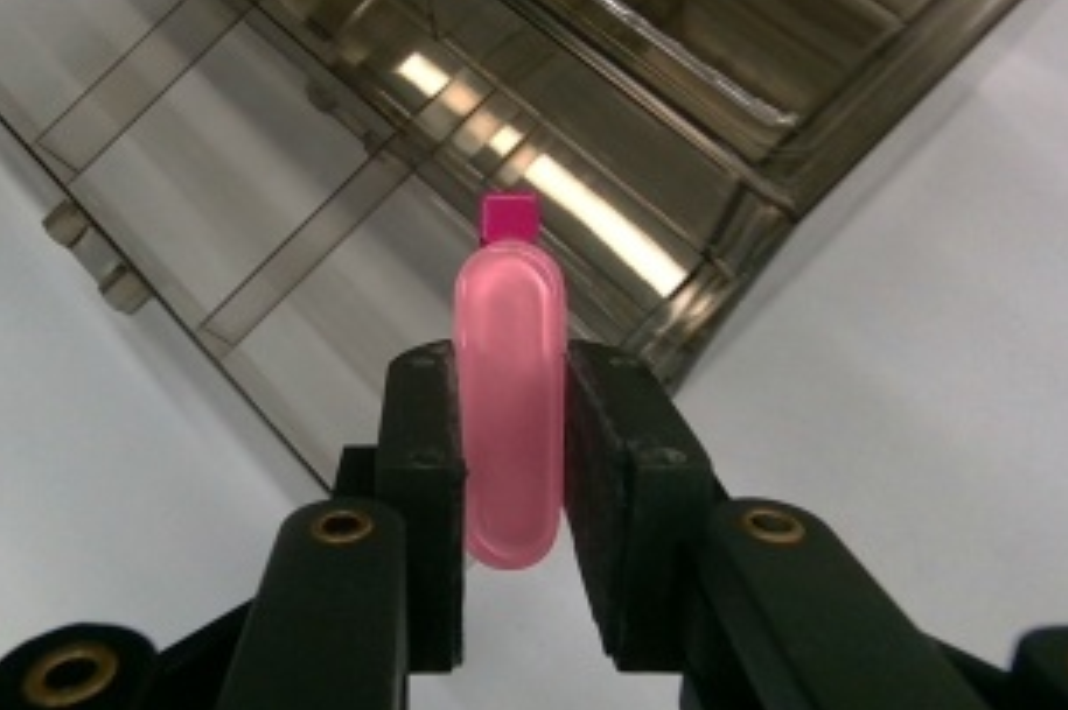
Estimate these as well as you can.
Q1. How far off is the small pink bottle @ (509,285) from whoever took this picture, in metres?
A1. Its depth is about 0.093 metres.

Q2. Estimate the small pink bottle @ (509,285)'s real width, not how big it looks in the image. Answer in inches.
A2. My estimate is 0.5 inches.

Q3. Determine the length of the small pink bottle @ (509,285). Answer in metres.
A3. I make the small pink bottle @ (509,285) about 0.049 metres.

